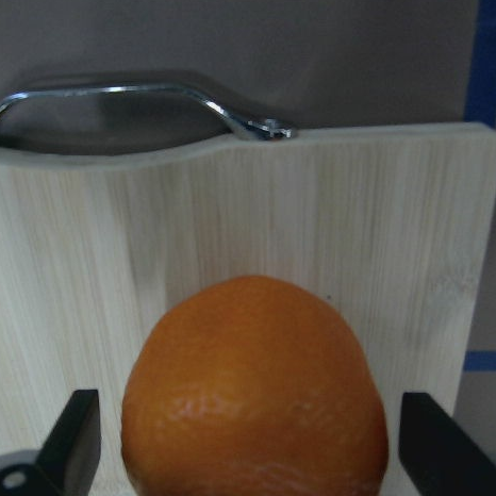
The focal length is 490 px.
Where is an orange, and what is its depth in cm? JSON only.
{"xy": [252, 399], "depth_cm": 12.3}
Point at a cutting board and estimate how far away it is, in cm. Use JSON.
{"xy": [20, 273], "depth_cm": 17.6}
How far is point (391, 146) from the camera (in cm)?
14.4
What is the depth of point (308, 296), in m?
0.16
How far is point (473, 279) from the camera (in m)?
0.16
